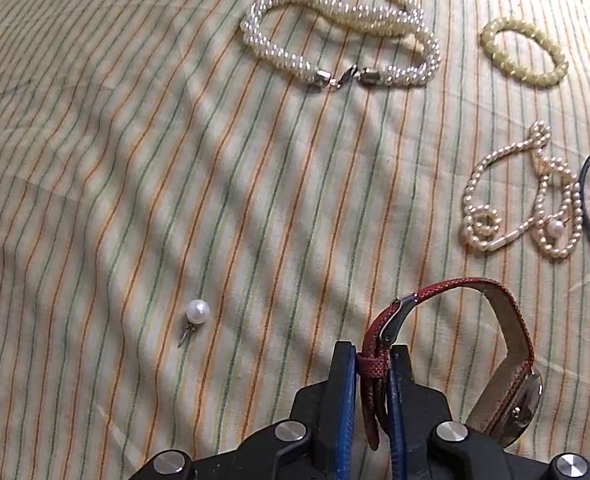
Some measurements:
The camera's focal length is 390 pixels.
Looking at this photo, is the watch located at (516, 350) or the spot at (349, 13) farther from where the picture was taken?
the spot at (349, 13)

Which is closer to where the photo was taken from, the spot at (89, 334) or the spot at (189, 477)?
the spot at (189, 477)

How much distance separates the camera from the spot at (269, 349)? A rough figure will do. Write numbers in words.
one hundred forty-one millimetres

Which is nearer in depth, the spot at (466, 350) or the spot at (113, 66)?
the spot at (466, 350)

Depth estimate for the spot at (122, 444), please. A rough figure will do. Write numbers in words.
one hundred twenty-five millimetres

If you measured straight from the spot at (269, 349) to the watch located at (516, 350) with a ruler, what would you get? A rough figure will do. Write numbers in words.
eighty-seven millimetres

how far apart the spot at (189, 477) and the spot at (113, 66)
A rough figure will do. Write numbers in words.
one hundred eighty-five millimetres

